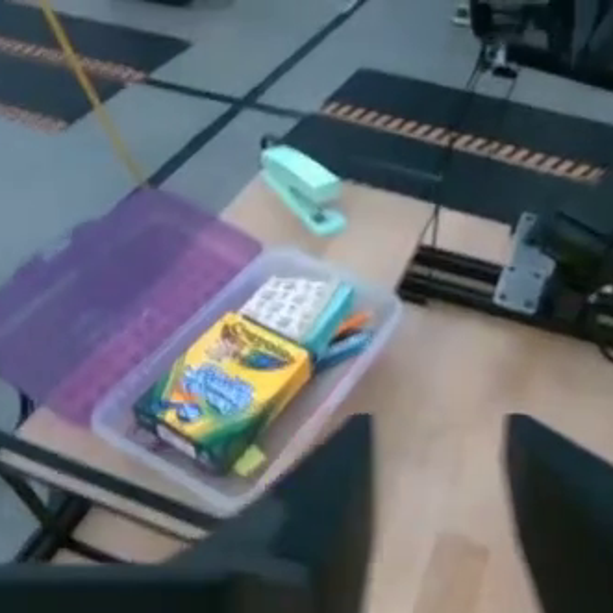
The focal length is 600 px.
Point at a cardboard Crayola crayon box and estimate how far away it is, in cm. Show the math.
Pixel: (232, 380)
Opposite edges: (173, 446), (276, 335)
Size in the image = √((276 - 173)² + (446 - 335)²) = 151 px
True size ≈ 10.2 cm
Distance from the camera = focal length · true size / size in the image = 600 · 10.2 / 151 = 40.5 cm
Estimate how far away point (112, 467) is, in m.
0.416
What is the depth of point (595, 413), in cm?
63.6
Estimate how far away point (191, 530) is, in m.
0.348
